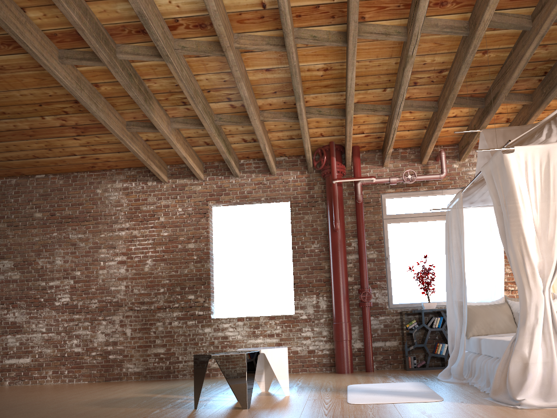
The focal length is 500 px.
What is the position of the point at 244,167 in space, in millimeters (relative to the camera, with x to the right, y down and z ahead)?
(-548, -654, 8175)

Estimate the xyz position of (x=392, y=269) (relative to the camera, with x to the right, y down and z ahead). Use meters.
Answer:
(1.76, 0.93, 7.62)

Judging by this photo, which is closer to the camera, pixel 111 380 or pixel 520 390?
pixel 520 390

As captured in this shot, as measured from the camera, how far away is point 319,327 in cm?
746

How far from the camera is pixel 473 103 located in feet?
21.0

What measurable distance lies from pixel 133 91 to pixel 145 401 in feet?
10.7

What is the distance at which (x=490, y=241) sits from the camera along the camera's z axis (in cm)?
620

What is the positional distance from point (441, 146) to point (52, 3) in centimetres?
558

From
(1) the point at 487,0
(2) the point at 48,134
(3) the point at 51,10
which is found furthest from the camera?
(2) the point at 48,134

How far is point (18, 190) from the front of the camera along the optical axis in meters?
8.57

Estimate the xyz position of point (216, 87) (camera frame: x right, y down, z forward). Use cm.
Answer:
(-73, -140, 604)

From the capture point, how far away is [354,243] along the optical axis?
25.2 ft

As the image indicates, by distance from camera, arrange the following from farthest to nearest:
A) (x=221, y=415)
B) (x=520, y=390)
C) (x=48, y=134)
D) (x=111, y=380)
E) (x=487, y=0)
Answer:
(x=111, y=380) → (x=48, y=134) → (x=487, y=0) → (x=221, y=415) → (x=520, y=390)

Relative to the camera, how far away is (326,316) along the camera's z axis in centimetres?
749

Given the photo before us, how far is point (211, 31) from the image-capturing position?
5056 millimetres

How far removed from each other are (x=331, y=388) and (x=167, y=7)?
414 centimetres

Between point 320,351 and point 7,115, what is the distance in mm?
5248

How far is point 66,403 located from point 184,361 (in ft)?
7.81

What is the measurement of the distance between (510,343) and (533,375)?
0.38 meters

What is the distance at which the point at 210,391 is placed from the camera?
18.9 ft

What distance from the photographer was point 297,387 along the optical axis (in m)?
5.69

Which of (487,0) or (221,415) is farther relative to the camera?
(487,0)
